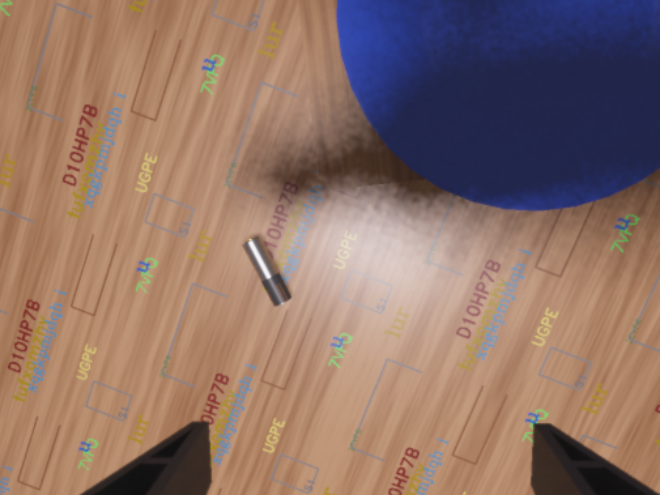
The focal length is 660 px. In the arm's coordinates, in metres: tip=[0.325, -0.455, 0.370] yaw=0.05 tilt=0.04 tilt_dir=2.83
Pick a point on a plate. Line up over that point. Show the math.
Plate: at (541, 60)
Going straight down, the gripper lands at: (388, 248)
Gap right in the image ≈ 0.101 m
Gap up in the image ≈ 0.127 m
Image right, in the arm's axes = (cos(yaw), sin(yaw)) = (cos(0.05), sin(0.05)) = (0.999, 0.050)
Image up, in the arm's axes = (-sin(yaw), cos(yaw)) = (-0.050, 0.999)
Move = gap right · image right + gap up · image up = 0.101 · (0.999, 0.050) + 0.127 · (-0.050, 0.999) = (0.095, 0.132) m
Goal = tip + move = (0.325, -0.455) + (0.095, 0.132) = (0.420, -0.323) m
Length of the move = √(0.095² + 0.132²) = 0.163 m
Lined up before moving (within 0.02 m)? 0.163 ≥ 0.02, so no
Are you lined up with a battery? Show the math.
Battery: at (267, 271)
Going straight down, the gripper lands at: (388, 248)
Gap right in the image ≈ -0.085 m
Gap up in the image ≈ -0.014 m
Image right, in the arm's axes = (cos(yaw), sin(yaw)) = (cos(0.05), sin(0.05)) = (0.999, 0.050)
Image up, in the arm's axes = (-sin(yaw), cos(yaw)) = (-0.050, 0.999)
Move = gap right · image right + gap up · image up = -0.085 · (0.999, 0.050) + (-0.014) · (-0.050, 0.999) = (-0.084, -0.018) m
Goal = tip + move = (0.325, -0.455) + (-0.084, -0.018) = (0.241, -0.473) m
Length of the move = √((-0.084)² + (-0.018)²) = 0.086 m
Lined up (within 0.02 m)? 0.086 ≥ 0.02, so no
